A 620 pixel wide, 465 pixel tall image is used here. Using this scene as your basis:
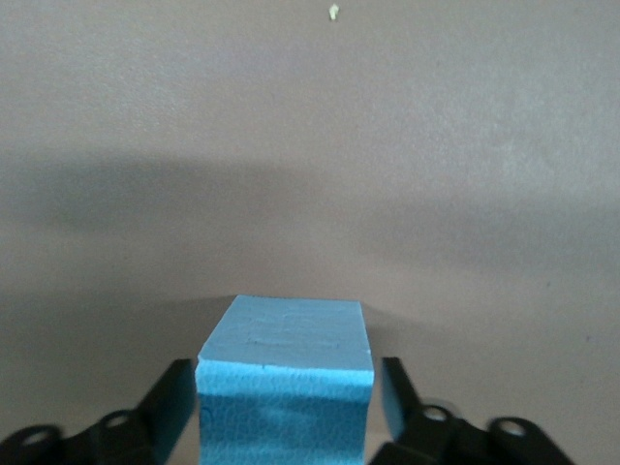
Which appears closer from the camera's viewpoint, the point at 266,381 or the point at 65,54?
the point at 266,381

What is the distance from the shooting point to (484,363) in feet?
0.60

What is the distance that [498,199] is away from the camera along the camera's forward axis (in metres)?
0.17

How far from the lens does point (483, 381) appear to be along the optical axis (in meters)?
0.18

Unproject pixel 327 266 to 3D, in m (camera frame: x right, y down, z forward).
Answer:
(0.007, 0.015, 0.175)

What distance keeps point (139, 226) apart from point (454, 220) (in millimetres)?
143

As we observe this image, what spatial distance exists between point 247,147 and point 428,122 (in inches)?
3.12

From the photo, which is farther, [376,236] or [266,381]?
[376,236]

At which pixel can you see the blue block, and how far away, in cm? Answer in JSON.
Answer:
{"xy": [286, 388], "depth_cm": 11.5}

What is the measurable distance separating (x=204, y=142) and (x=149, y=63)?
3.9 centimetres

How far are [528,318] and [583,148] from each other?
8.1 cm

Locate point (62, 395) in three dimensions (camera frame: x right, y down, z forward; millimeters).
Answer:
(-125, 81, 186)

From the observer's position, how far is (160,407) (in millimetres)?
119

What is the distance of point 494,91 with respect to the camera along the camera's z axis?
0.16m

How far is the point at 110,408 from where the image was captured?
18.6cm

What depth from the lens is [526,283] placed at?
175mm

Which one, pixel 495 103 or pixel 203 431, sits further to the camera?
pixel 495 103

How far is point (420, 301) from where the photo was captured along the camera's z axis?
17.7 cm
